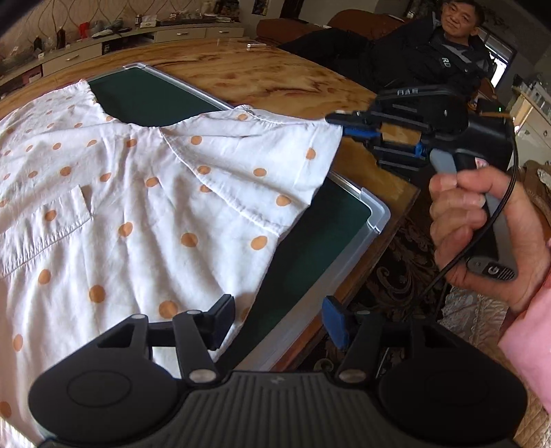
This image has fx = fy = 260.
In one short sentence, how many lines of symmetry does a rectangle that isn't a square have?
A rectangle that isn't a square has two lines of symmetry.
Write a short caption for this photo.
Spotted white garment being lifted by a gripper
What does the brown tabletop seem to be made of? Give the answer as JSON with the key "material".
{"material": "wood"}
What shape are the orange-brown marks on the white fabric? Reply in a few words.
Roundish dots
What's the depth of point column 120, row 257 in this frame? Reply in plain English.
The distance between the lens and point column 120, row 257 is 6.3 inches.
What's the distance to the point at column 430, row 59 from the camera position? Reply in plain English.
From the lens, the point at column 430, row 59 is about 30.1 inches away.
